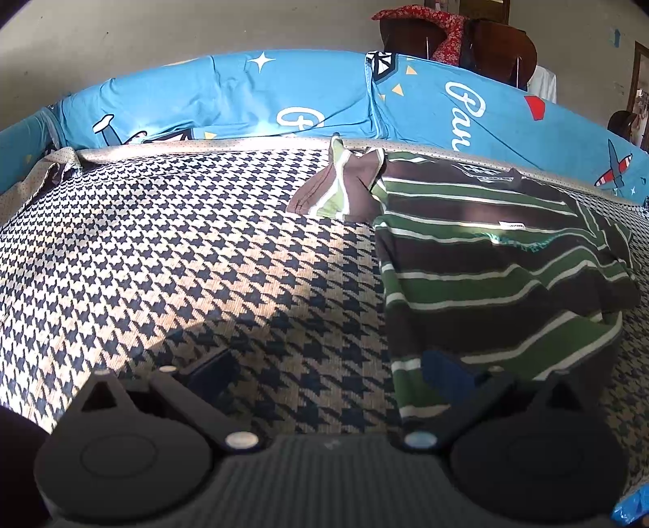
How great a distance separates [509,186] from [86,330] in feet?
1.780

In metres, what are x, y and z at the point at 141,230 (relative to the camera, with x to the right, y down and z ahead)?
(-0.206, -0.054, 0.281)

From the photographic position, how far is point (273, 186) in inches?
13.73

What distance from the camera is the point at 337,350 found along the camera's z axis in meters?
0.190

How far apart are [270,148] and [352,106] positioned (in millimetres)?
154

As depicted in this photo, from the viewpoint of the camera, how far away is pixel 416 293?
0.225 meters

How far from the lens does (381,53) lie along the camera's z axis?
42.0cm

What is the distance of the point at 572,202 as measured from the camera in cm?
38.9

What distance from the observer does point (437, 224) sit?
0.983 feet

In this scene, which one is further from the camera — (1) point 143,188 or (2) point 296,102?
(2) point 296,102

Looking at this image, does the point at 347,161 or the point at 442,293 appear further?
the point at 347,161

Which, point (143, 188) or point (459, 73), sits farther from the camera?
point (459, 73)

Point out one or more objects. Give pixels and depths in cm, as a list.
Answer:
- houndstooth-covered bed (183, 252): 25.7 cm
- blue bedsheet (243, 94): 42.6 cm

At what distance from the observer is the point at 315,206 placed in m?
0.306

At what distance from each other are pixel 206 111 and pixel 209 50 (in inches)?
23.13

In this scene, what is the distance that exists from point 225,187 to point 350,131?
0.783 ft

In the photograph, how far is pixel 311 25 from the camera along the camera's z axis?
37.32 inches

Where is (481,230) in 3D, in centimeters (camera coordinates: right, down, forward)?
(16.7, -5.3, 30.3)
